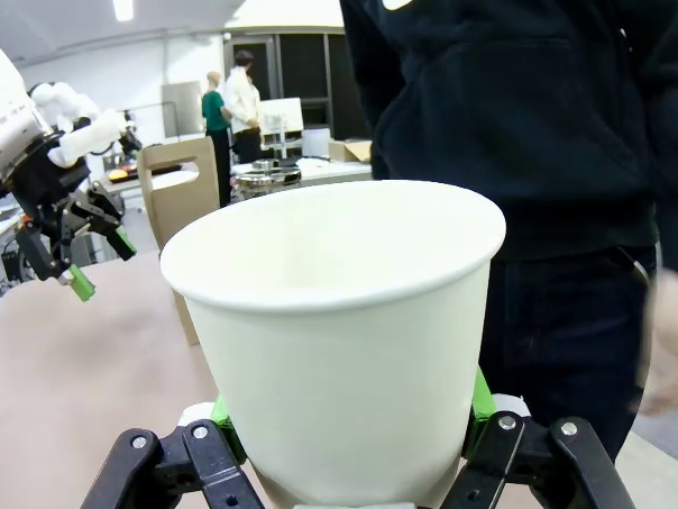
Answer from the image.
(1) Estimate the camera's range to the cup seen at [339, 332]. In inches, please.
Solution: 2.6in
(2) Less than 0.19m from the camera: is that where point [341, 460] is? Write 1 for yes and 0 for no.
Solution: 1
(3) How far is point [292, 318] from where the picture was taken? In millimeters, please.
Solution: 66mm
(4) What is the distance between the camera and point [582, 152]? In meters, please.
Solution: 0.252m
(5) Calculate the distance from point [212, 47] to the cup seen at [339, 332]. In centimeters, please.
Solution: 668.6cm
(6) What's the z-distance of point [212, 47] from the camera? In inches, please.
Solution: 220.0in
